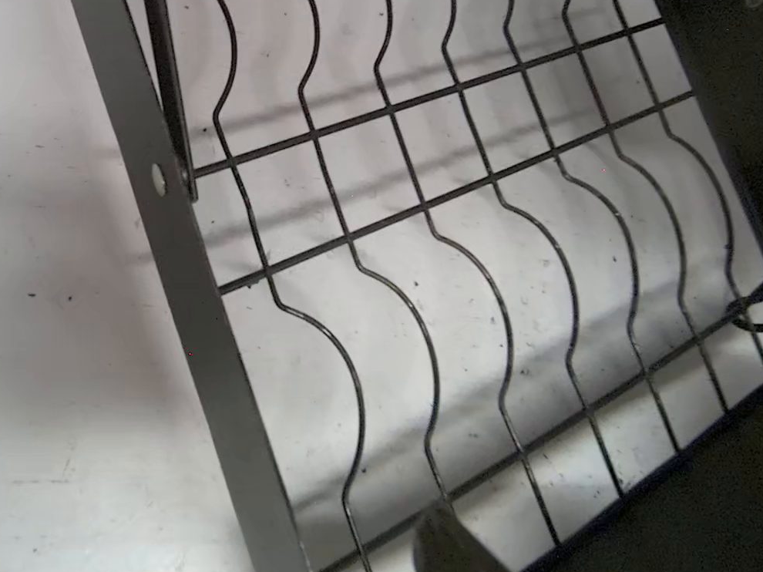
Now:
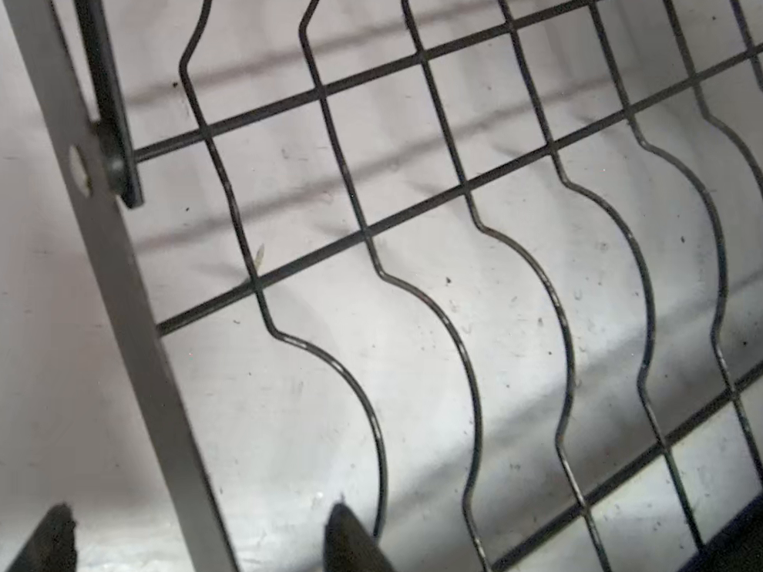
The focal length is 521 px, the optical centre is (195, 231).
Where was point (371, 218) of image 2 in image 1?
[352, 227]
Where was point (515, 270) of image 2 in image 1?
[471, 278]
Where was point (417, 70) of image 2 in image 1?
[386, 119]
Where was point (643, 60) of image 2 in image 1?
[569, 113]
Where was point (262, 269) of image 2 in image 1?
[272, 261]
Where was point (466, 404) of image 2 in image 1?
[429, 382]
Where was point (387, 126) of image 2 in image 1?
[365, 162]
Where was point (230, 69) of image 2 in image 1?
[247, 118]
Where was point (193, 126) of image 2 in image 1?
[222, 157]
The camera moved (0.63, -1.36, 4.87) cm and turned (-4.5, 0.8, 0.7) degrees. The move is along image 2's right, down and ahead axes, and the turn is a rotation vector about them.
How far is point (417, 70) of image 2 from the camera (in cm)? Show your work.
In image 1: (386, 119)
Lens distortion: small, but non-square pixels can throw off triangulation
Depth ≈ 16.1 cm
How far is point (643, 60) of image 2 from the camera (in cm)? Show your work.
In image 1: (569, 113)
Lens distortion: small, but non-square pixels can throw off triangulation
Depth ≈ 18.9 cm
